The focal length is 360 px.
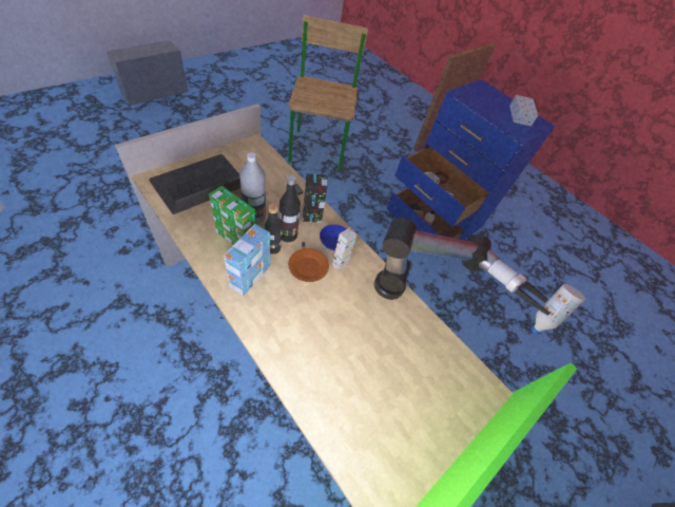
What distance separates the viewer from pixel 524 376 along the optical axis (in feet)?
6.455

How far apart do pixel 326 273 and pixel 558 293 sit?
759 millimetres

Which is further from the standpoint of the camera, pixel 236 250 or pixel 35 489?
pixel 35 489

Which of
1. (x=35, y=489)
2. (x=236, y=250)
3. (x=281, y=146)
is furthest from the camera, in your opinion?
(x=281, y=146)

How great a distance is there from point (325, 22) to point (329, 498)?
103.10 inches

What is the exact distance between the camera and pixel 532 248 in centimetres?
255.1

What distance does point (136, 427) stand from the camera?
5.120 ft

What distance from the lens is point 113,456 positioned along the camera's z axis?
4.879 ft

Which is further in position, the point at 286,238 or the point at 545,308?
the point at 286,238

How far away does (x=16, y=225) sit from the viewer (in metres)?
2.054

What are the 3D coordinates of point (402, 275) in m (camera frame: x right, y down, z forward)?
(0.224, 0.075, 1.240)

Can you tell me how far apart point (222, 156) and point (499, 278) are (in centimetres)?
126.3

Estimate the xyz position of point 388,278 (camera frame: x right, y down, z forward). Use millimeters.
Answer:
(177, 86, 1242)

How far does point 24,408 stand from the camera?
154.1cm

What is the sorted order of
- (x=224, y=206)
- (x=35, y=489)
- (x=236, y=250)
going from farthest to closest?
1. (x=35, y=489)
2. (x=224, y=206)
3. (x=236, y=250)

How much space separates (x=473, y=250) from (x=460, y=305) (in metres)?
1.038

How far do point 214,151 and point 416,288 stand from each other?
1.369 metres

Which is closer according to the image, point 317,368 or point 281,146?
point 317,368

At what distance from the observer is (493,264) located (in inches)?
48.32

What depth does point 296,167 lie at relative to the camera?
2.690 metres

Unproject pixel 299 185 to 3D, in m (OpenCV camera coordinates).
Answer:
(-0.171, -0.302, 1.590)

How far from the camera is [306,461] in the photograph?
1580 millimetres

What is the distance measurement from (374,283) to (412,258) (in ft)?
3.498
